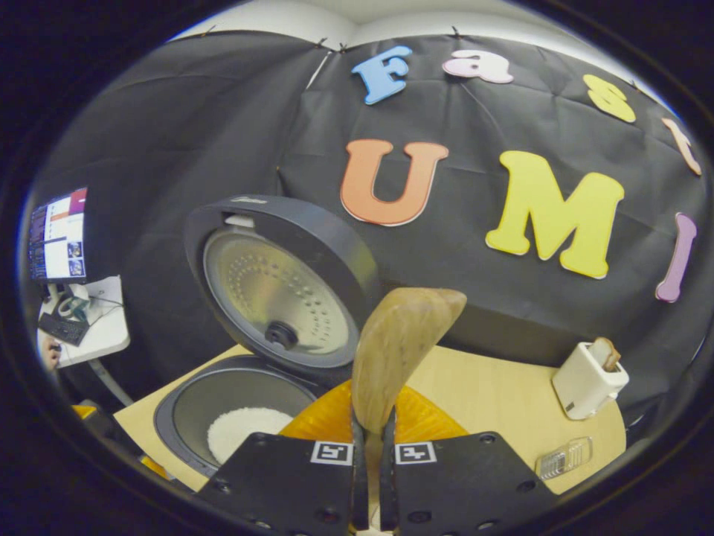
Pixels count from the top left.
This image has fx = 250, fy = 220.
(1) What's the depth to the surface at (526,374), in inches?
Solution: 20.1 in
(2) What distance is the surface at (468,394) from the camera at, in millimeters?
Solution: 447 mm
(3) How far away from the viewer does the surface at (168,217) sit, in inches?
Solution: 25.0 in
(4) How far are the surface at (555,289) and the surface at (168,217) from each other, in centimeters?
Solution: 118.9 cm
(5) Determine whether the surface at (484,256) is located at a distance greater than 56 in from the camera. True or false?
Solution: false
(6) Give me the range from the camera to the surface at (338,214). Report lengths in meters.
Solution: 0.797 m
